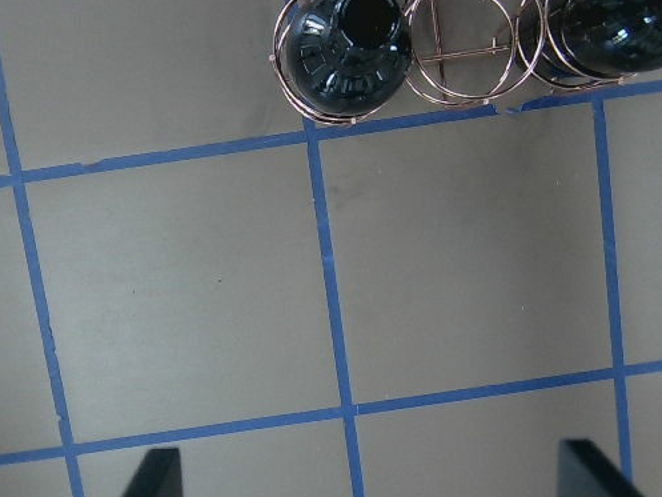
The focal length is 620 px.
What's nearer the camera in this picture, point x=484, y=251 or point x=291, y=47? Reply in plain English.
That would be point x=291, y=47.

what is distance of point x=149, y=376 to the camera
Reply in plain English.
It's 53.4 cm away.

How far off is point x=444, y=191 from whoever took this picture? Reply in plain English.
About 51.5 cm from the camera.

